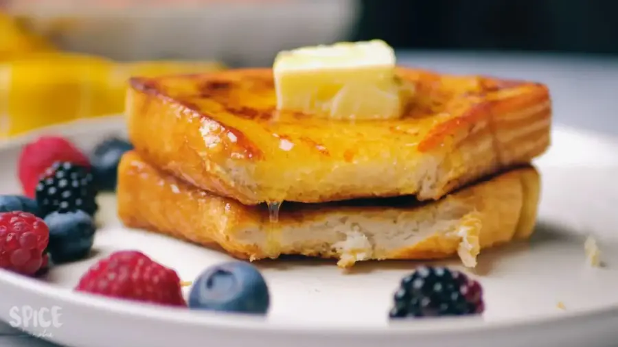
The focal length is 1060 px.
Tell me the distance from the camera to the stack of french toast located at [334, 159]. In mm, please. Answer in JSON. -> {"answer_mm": 268}
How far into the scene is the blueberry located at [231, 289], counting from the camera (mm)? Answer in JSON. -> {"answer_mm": 228}
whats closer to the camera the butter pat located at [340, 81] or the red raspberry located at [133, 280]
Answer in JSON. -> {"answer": "red raspberry"}
